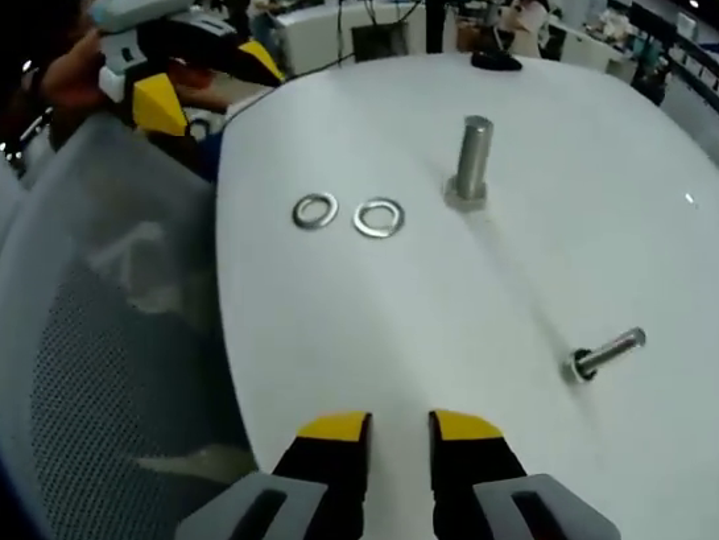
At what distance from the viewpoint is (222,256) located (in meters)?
0.201

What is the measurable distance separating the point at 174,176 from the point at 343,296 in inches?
8.31

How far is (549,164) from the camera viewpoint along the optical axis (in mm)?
210

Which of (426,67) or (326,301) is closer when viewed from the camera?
(326,301)

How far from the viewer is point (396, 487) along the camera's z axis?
106mm

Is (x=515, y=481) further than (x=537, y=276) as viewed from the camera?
No

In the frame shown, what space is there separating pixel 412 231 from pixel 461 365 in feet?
0.304

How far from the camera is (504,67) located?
35.5 centimetres

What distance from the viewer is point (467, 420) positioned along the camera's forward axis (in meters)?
0.087

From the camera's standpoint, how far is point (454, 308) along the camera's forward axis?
0.152 meters

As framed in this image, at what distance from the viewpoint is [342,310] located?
16.2cm

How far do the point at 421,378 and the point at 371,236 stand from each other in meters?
0.097

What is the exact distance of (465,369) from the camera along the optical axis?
133 millimetres

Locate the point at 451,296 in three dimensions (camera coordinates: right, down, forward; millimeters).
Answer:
(53, 15, 156)

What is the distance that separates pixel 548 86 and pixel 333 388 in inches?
21.62

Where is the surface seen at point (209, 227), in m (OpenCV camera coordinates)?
(-0.146, -0.043, 0.242)

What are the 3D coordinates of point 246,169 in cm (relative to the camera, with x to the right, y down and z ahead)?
(-11.8, -10.3, 25.9)

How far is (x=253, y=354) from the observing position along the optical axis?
0.155m

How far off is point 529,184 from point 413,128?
0.127 meters

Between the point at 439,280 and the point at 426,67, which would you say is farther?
the point at 426,67

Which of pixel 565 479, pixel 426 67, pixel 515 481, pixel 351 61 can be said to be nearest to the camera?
pixel 515 481

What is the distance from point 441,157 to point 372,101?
14.7cm

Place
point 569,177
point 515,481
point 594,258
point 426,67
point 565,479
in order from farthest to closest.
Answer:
point 426,67 > point 569,177 > point 594,258 > point 565,479 > point 515,481
